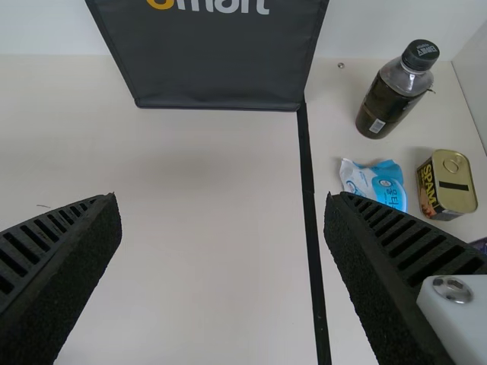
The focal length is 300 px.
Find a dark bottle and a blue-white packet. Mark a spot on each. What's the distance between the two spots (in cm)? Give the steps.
Dark bottle: pixel (393, 91), depth ≈ 43.0 cm
Blue-white packet: pixel (374, 182), depth ≈ 43.2 cm
Gap across the image ≈ 13.5 cm
Depth gap = 43.2 - 43.0 = 0.2 cm
Straight-line distance = sqrt(gap across the image^2 + depth gap^2) = sqrt(13.5^2 + 0.2^2) = 13.5 cm
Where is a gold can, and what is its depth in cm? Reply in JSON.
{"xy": [447, 185], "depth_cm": 44.2}
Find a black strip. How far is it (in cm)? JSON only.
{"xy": [310, 227], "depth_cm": 45.5}
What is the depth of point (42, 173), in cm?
48.2
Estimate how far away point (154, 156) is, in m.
0.50
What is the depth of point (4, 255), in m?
0.08
